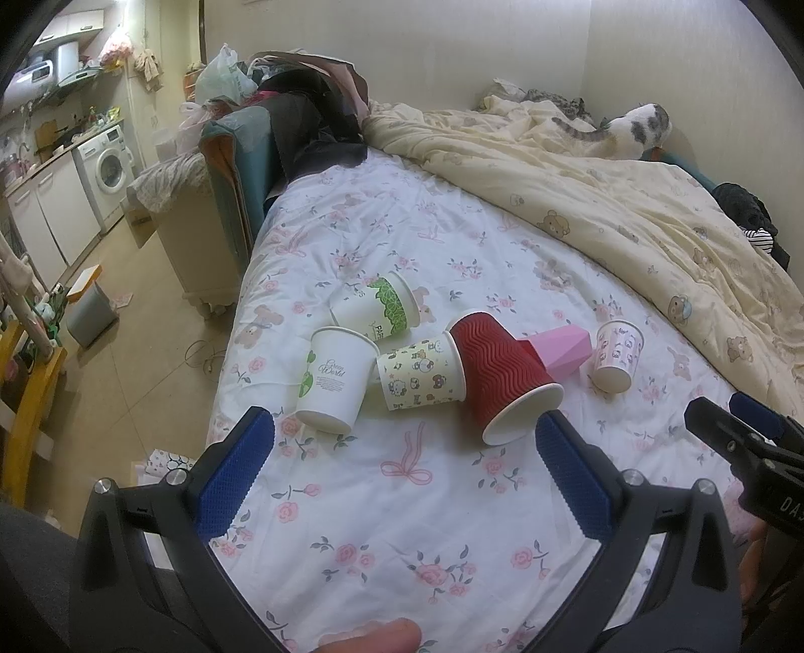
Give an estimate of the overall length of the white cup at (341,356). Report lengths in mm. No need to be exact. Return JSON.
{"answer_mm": 93}
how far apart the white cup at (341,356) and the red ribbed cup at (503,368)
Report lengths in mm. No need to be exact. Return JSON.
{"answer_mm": 140}
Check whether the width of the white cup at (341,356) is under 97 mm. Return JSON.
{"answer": true}
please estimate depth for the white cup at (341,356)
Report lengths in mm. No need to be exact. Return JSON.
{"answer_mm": 263}
